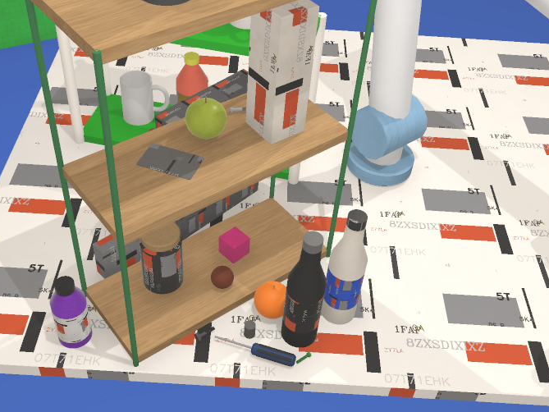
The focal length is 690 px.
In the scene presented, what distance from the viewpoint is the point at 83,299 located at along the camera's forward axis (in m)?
1.065

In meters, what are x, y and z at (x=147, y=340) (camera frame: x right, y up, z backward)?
(-0.205, -0.217, -1.112)

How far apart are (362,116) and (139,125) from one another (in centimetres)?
48.9

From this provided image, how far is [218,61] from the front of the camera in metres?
1.748

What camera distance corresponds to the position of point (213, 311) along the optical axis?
1.163 m

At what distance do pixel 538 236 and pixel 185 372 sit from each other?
74.5 centimetres

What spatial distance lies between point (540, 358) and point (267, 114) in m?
0.613

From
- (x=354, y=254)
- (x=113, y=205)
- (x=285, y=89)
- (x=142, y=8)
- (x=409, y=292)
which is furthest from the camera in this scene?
(x=409, y=292)

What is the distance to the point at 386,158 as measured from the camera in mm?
1430

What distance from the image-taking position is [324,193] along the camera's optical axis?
1.420 m

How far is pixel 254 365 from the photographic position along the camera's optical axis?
1112mm

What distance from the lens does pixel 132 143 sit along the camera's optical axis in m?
1.034

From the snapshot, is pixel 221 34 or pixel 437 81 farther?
pixel 437 81

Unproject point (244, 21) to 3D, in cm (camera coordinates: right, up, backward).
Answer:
(-5.5, 34.2, -128.3)

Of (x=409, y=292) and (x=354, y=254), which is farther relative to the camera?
(x=409, y=292)

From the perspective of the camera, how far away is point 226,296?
46.75 inches

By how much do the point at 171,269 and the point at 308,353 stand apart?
0.264 m
